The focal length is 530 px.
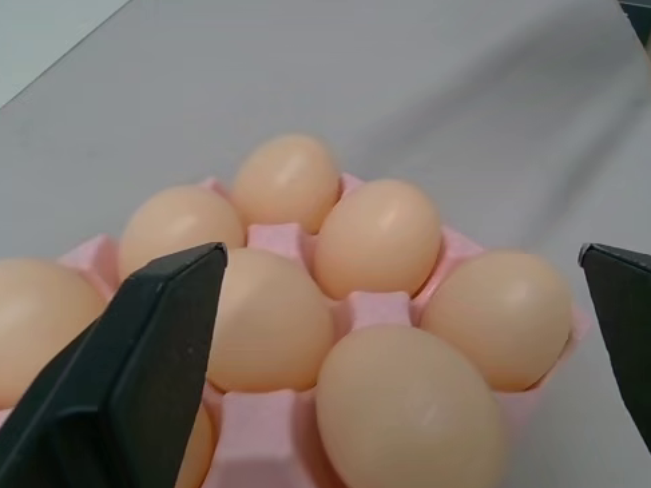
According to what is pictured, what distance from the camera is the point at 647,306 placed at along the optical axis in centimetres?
8.0

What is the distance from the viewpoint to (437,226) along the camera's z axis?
0.17 meters

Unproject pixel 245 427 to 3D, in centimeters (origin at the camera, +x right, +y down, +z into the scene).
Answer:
(-1.8, 4.1, 11.9)

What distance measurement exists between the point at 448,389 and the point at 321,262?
6.5cm

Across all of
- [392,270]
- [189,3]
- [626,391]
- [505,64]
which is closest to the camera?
[626,391]

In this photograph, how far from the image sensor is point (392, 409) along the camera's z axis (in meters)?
0.10

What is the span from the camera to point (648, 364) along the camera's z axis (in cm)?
7.9

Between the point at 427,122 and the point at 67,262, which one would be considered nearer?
the point at 67,262

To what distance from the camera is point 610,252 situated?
9.3 cm

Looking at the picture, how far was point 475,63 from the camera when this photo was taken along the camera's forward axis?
0.31 meters

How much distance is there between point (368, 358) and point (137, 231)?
8.4 cm

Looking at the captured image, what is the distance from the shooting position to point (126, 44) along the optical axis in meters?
0.35

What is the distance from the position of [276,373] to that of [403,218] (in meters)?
0.06

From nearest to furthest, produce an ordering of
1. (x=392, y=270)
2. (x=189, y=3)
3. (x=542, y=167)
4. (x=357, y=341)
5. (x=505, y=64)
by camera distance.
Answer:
(x=357, y=341)
(x=392, y=270)
(x=542, y=167)
(x=505, y=64)
(x=189, y=3)

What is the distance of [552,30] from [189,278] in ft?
1.15

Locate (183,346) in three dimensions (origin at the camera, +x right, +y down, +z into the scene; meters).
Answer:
(-0.021, 0.015, 0.080)

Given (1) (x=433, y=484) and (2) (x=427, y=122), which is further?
(2) (x=427, y=122)

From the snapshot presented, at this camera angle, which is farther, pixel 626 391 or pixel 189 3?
pixel 189 3

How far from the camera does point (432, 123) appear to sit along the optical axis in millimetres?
265

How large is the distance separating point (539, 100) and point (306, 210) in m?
0.17

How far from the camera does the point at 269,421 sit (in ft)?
0.39

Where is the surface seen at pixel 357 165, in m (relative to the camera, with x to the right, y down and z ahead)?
(0.015, -0.036, 0.242)
